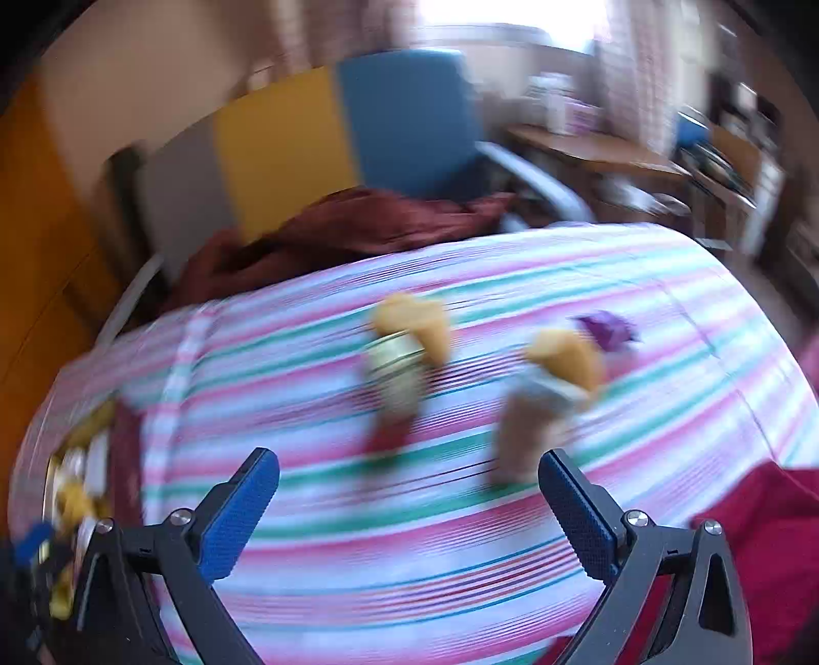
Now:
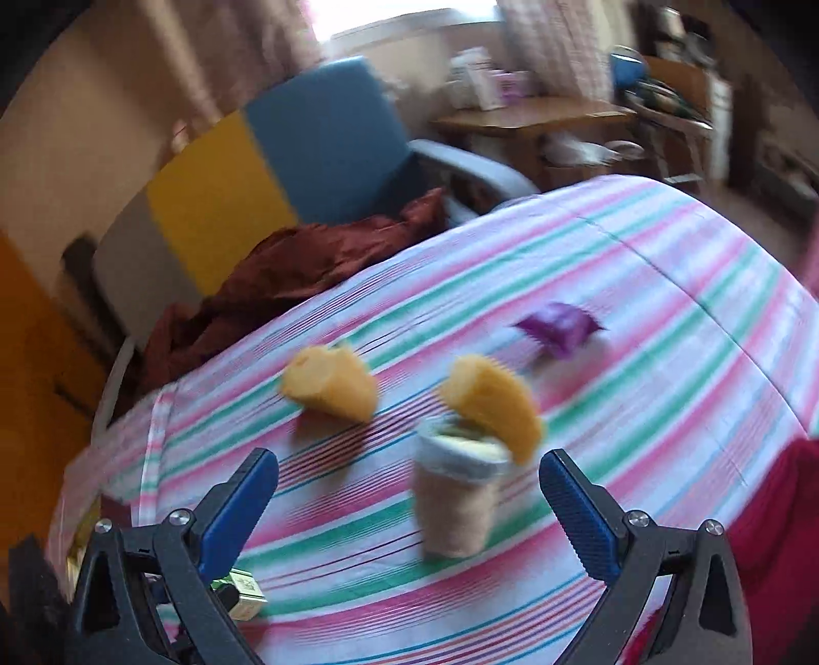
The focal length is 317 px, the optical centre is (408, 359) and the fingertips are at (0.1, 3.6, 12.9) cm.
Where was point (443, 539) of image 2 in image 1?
[522, 461]
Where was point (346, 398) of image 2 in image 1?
[430, 343]
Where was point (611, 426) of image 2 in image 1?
[636, 410]
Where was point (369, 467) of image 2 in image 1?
[444, 404]
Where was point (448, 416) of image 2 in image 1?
[535, 367]
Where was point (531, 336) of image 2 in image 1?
[587, 330]
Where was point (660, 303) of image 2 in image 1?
[679, 335]
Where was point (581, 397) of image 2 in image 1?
[617, 384]
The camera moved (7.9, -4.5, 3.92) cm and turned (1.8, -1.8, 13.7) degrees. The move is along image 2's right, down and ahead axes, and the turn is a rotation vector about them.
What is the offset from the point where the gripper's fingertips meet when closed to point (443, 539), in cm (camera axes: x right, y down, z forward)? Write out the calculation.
In image 1: (522, 461)
Lens distortion: too large to triangulate
Depth by eye ≈ 15.3 cm
Right of the camera ≈ 1.9 cm
Down from the camera ≈ 10.0 cm
From the fingertips = (right, down, depth) − fingertips = (1.9, 10.0, 15.3) − (0.1, 3.6, 12.9) = (1.8, 6.4, 2.4) cm
Between the fingers? no
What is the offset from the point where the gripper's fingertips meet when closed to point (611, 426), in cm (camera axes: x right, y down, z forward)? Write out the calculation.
In image 1: (636, 410)
Lens distortion: too large to triangulate
Depth by eye ≈ 18.4 cm
Right of the camera ≈ 14.2 cm
Down from the camera ≈ 4.7 cm
From the fingertips = (right, down, depth) − fingertips = (14.2, 4.7, 18.4) − (0.1, 3.6, 12.9) = (14.1, 1.1, 5.5) cm
Between the fingers? no
